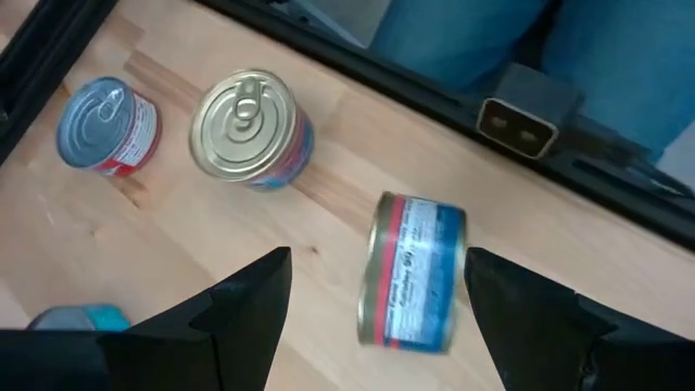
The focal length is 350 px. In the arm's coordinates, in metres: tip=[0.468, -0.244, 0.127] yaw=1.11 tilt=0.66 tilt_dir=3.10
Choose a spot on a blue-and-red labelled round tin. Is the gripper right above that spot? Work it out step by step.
Blue-and-red labelled round tin: at (413, 270)
Going straight down, the gripper lands at: (407, 268)
Gap right in the image ≈ 0.002 m
Gap up in the image ≈ -0.001 m
Image right, in the arm's axes = (cos(yaw), sin(yaw)) = (cos(1.11), sin(1.11)) = (0.445, 0.896)
Image up, in the arm's axes = (-sin(yaw), cos(yaw)) = (-0.896, 0.445)
Move = gap right × image right + gap up × image up = 0.002 × (0.445, 0.896) + (-0.001) × (-0.896, 0.445) = (0.002, 0.001) m
New position = tip + move = (0.468, -0.244) + (0.002, 0.001) = (0.470, -0.243) m
Distance to move = √(0.002² + 0.001²) = 0.002 m
Lined up (within 0.02 m)? 0.002 < 0.02, so yes
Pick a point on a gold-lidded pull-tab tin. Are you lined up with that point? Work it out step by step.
Gold-lidded pull-tab tin: at (252, 128)
Going straight down, the gripper lands at: (407, 268)
Gap right in the image ≈ -0.109 m
Gap up in the image ≈ 0.098 m
Image right, in the arm's axes = (cos(yaw), sin(yaw)) = (cos(1.11), sin(1.11)) = (0.445, 0.896)
Image up, in the arm's axes = (-sin(yaw), cos(yaw)) = (-0.896, 0.445)
Move = gap right × image right + gap up × image up = -0.109 × (0.445, 0.896) + 0.098 × (-0.896, 0.445) = (-0.136, -0.054) m
New position = tip + move = (0.468, -0.244) + (-0.136, -0.054) = (0.332, -0.298) m
Distance to move = √((-0.136)² + (-0.054)²) = 0.146 m
Lined up (within 0.02 m)? 0.146 ≥ 0.02, so no
